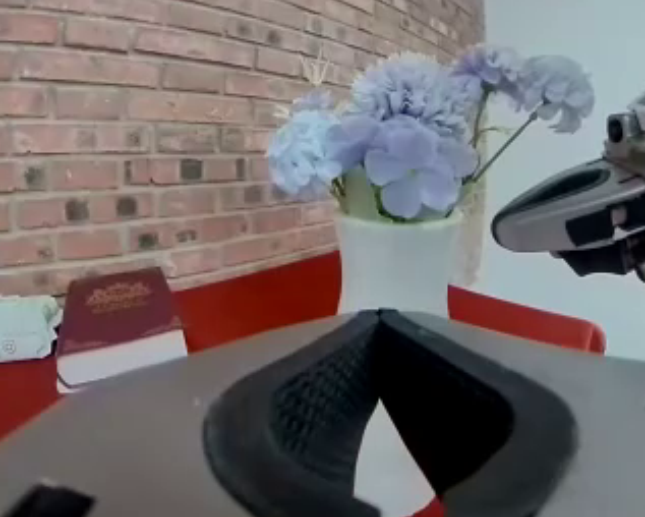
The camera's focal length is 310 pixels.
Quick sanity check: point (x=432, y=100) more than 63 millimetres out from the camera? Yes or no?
yes

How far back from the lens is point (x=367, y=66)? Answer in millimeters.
approximately 720 millimetres

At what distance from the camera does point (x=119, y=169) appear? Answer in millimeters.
approximately 478 millimetres

